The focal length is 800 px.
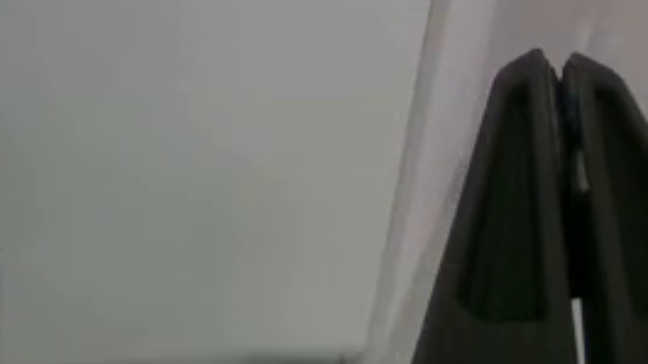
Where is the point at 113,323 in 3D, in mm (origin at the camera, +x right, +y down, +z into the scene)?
(-250, 175, 1103)

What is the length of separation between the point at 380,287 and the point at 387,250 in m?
0.05

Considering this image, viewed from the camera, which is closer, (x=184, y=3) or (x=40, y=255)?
(x=184, y=3)

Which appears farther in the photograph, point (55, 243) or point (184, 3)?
point (55, 243)

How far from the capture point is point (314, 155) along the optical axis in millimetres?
885

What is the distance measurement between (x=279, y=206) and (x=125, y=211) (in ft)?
0.67

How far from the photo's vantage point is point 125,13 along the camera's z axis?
89.6cm

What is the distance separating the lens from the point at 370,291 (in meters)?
0.94

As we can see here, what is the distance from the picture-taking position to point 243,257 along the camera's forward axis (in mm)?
990

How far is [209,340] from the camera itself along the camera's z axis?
1.08 meters

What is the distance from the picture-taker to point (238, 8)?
0.84 m

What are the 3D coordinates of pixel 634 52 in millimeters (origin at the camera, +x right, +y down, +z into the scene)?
(527, -216, 1270)

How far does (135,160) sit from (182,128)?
3.21 inches

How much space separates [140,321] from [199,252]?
0.15 meters

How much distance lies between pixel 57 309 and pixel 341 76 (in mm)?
520

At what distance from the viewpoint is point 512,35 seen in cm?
132.6

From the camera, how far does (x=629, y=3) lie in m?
1.24

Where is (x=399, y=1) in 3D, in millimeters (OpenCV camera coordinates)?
(75, -174, 764)

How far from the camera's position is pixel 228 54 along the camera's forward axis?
0.87 metres

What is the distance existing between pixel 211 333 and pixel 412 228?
1.024 ft
